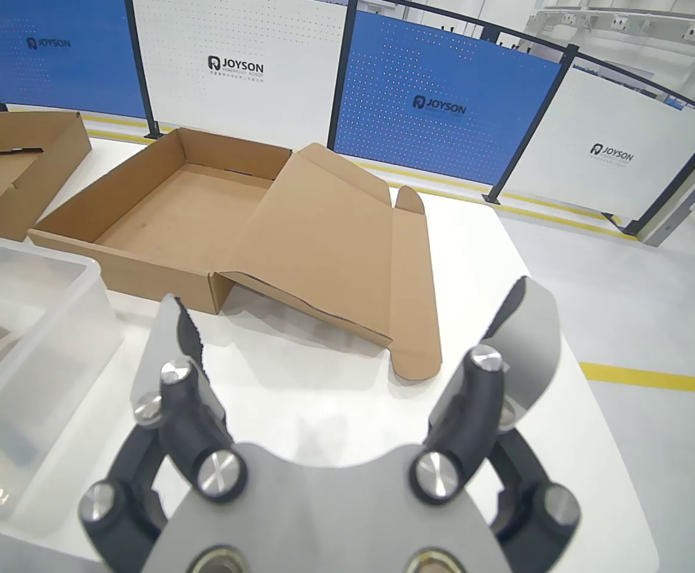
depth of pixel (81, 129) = 0.446 m
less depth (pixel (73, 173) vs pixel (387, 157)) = pixel (73, 173)
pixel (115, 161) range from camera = 0.485 m
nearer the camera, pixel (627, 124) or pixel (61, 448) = pixel (61, 448)
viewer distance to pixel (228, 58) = 1.892 m
